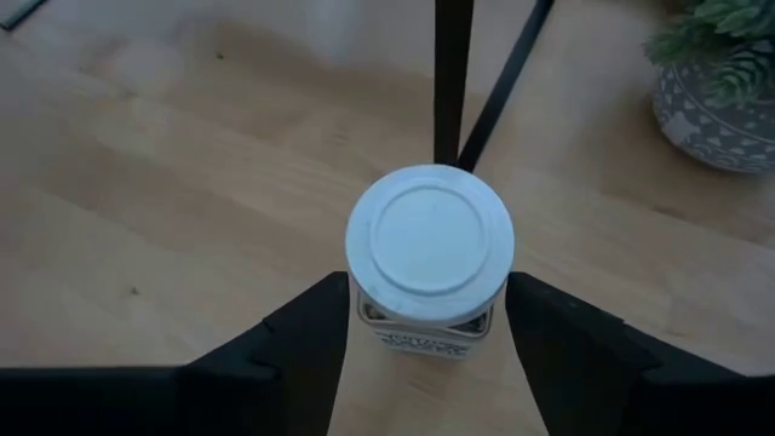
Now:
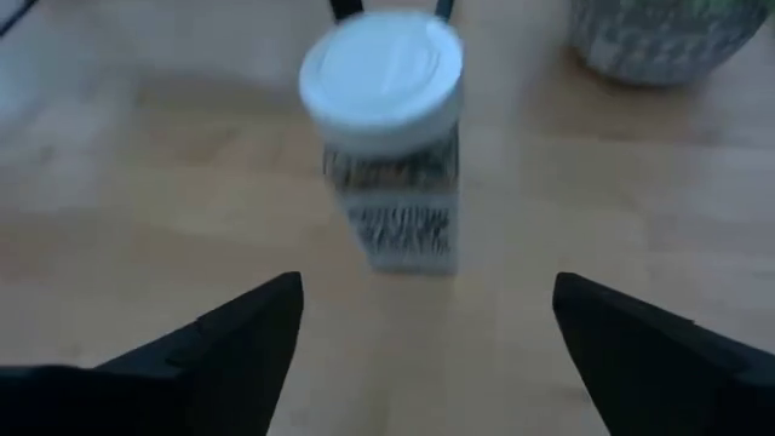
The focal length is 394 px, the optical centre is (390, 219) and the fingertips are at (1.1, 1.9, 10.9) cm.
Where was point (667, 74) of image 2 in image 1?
[739, 166]
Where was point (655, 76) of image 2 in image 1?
[726, 164]
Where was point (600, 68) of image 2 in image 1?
[673, 139]
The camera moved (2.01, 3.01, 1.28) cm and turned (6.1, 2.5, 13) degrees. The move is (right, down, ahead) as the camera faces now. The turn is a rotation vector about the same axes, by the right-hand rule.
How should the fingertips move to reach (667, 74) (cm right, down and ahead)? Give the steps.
Match in image 1: (739, 166)
Lens distortion: small
With the camera's turn undone = (739, 166) rotated by (-6.1, -2.5, -13) degrees = (689, 138)
Disparity in y = 138 - 74 = 64 px
Pixels from centre = 138 - 219 = -81 px
Depth = (focal length * move down - pixels from centre * move ahead) / disparity = (394 * 3.01 - (-81) * 1.28) / 64 = (1185.94 - (-103.68)) / 64 = 1289.62 / 64 = 20.2 cm
Right of the camera ~ 14.5 cm
Down from the camera ~ -7.5 cm
Offset = (right, down, depth) - fingertips = (14.5, -7.5, 20.2) - (1.1, 1.9, 10.9) = (13.4, -9.4, 9.3) cm
Between the fingers? no
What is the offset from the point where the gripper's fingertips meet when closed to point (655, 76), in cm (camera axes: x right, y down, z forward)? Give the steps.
Match in image 1: (726, 164)
Lens distortion: small
With the camera's turn undone = (726, 164) rotated by (-6.1, -2.5, -13) degrees = (677, 139)
Disparity in y = 139 - 76 = 63 px
Pixels from centre = 139 - 219 = -80 px
Depth = (focal length * move down - pixels from centre * move ahead) / disparity = (394 * 3.01 - (-80) * 1.28) / 63 = (1185.94 - (-102.4)) / 63 = 1288.34 / 63 = 20.4 cm
Right of the camera ~ 13.9 cm
Down from the camera ~ -7.5 cm
Offset = (right, down, depth) - fingertips = (13.9, -7.5, 20.4) - (1.1, 1.9, 10.9) = (12.8, -9.4, 9.5) cm
Between the fingers? no
